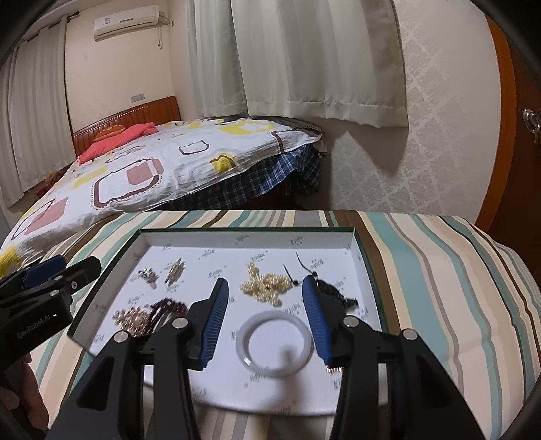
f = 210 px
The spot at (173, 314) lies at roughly 19.9 cm from the camera.
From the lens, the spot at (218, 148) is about 70.4 cm away.
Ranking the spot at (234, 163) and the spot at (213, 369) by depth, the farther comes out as the spot at (234, 163).
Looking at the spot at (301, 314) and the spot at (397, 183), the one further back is the spot at (397, 183).
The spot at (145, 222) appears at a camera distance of 40.7 cm.
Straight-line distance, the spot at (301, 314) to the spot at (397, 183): 70.2 cm.
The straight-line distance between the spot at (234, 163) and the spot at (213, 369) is 62.8 cm.
